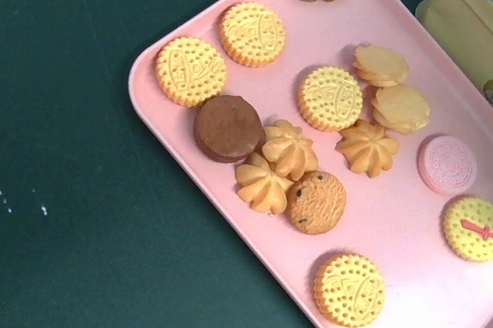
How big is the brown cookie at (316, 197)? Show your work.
Actual size: about 4.1 cm
Endpoints: (316, 171), (316, 234)
Size in pixels = 234 - 171 = 63 px
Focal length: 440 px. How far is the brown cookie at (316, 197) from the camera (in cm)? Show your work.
Depth = focal length * actual size / size in pixels = 440 * 4.1 / 63 = 28.6 cm
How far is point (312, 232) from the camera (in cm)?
29.1
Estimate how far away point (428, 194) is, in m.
0.320
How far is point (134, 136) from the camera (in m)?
0.290
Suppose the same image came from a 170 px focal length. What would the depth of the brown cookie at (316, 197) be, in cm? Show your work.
Depth = focal length * actual size / size in pixels = 170 * 4.1 / 63 = 11.1 cm
